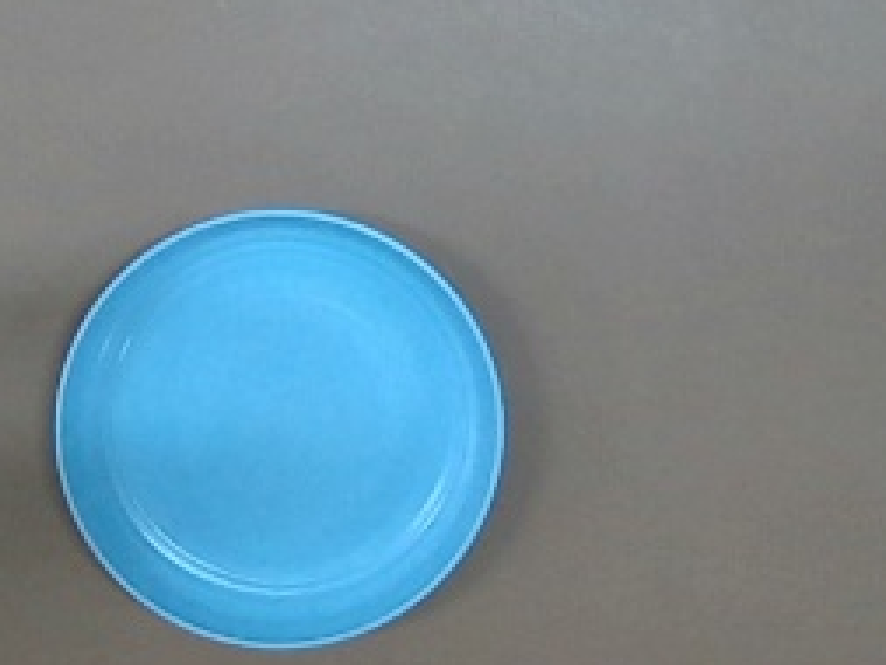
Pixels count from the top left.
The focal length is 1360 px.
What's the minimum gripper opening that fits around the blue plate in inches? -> 7.8
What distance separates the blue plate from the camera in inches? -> 24.2
